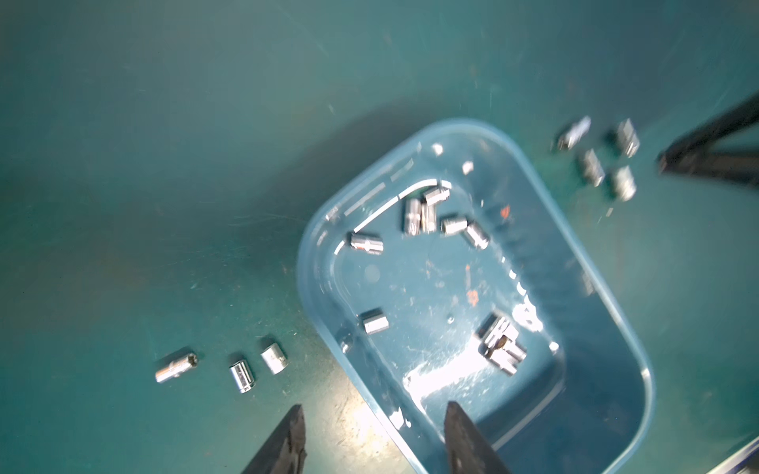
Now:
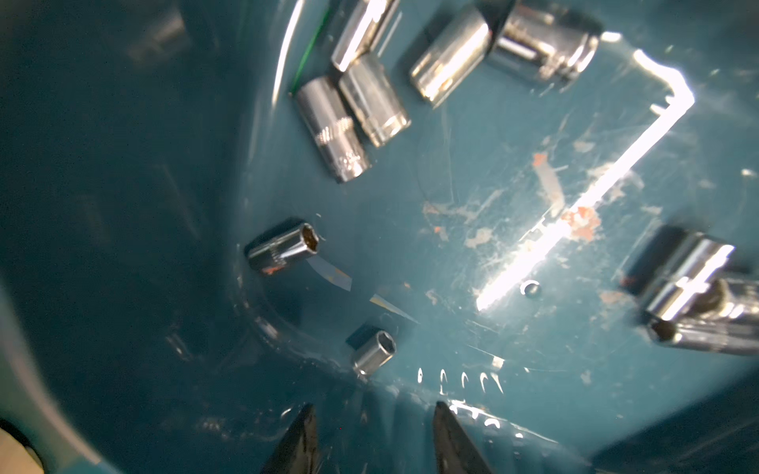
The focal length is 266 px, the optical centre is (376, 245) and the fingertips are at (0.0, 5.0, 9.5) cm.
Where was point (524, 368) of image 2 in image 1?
[433, 360]
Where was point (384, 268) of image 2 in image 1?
[399, 276]
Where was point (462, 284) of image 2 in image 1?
[426, 301]
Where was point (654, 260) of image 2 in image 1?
[489, 324]
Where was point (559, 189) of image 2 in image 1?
[470, 281]
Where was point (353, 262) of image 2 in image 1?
[386, 267]
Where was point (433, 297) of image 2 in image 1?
[412, 301]
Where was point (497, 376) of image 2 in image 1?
[420, 358]
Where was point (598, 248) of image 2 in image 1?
[476, 310]
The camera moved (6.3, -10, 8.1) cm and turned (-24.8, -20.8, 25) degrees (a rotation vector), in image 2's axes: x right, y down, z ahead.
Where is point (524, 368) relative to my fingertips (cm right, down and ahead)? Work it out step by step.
In image 1: (433, 360)
Lens distortion: small
With the camera's turn undone = (433, 360) rotated by (24.8, 20.8, -25) degrees = (563, 189)
Shift in y = 189 - 368 = -179 px
Pixels from centre = 189 - 245 = -56 px
Depth = (focal length * move down - pixels from centre * move ahead) / shift = (266 * (-10) - (-56) * 8.1) / (-179) = (-2660 - (-453.6)) / (-179) = -2206.4 / (-179) = 12.3 cm
Right of the camera ≈ 6.9 cm
Down from the camera ≈ 5.3 cm
Offset = (right, down, depth) - fingertips = (6.9, 5.3, 12.3) - (0.0, 5.0, 9.5) = (6.9, 0.3, 2.8) cm
Between the fingers? no
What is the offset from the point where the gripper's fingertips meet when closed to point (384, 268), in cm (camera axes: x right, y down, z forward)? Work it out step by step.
In image 1: (399, 276)
Lens distortion: small
With the camera's turn undone = (399, 276) rotated by (24.8, 20.8, -25) degrees = (492, 118)
Shift in y = 118 - 268 = -150 px
Pixels from centre = 118 - 245 = -127 px
Depth = (focal length * move down - pixels from centre * move ahead) / shift = (266 * (-10) - (-127) * 8.1) / (-150) = (-2660 - (-1028.7)) / (-150) = -1631.3 / (-150) = 10.9 cm
Right of the camera = (x - centre x) * depth / focal length = (384 - 376) * 10.9 / 266 = 0.3 cm
Down from the camera = (y - centre y) * depth / focal length = (268 - 245) * 10.9 / 266 = 0.9 cm
Offset = (right, down, depth) - fingertips = (0.3, 0.9, 10.9) - (0.0, 5.0, 9.5) = (0.3, -4.1, 1.4) cm
Between the fingers? no
